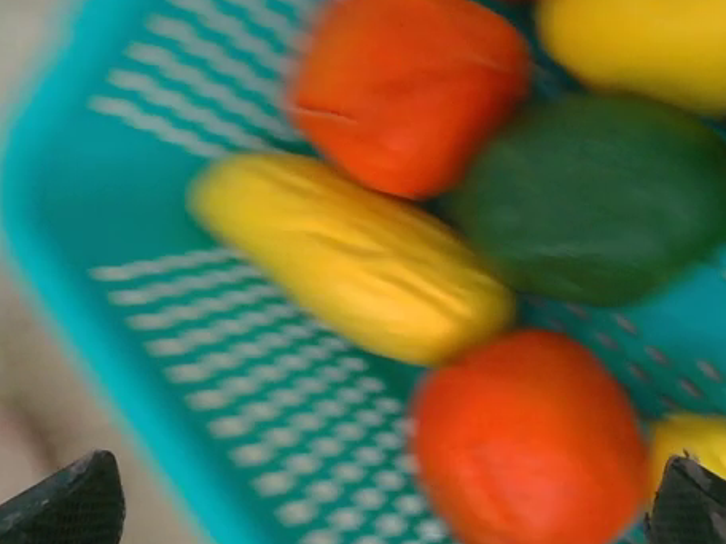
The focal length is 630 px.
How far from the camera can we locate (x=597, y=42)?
18.2 cm

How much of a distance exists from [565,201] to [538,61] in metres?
0.076

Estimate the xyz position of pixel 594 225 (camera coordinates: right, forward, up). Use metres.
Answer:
(0.065, 0.173, 0.013)

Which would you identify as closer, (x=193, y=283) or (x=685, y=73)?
(x=685, y=73)

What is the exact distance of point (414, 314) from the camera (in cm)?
20.3

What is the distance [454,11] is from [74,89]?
11.7 centimetres

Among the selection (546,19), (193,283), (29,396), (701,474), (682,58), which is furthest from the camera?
(29,396)

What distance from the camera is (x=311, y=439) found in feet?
0.663

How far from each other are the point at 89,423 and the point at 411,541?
0.200m

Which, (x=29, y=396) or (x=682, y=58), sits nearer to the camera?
(x=682, y=58)

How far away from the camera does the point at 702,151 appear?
0.546 feet

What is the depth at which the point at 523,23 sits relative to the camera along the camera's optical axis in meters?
0.222

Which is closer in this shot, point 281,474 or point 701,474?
point 701,474

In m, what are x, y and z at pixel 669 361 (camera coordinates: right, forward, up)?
(0.110, 0.220, -0.032)

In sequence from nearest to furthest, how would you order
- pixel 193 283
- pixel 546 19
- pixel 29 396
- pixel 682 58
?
pixel 682 58 → pixel 546 19 → pixel 193 283 → pixel 29 396

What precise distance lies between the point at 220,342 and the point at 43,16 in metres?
0.236

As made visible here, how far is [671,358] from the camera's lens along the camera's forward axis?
219mm

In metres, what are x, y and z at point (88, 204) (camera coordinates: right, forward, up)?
(-0.091, 0.212, 0.022)

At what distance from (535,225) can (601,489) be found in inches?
2.99

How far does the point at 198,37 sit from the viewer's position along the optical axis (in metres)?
0.205

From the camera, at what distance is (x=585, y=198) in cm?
17.3

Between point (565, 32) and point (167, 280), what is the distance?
0.151 m

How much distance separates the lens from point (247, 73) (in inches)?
8.80
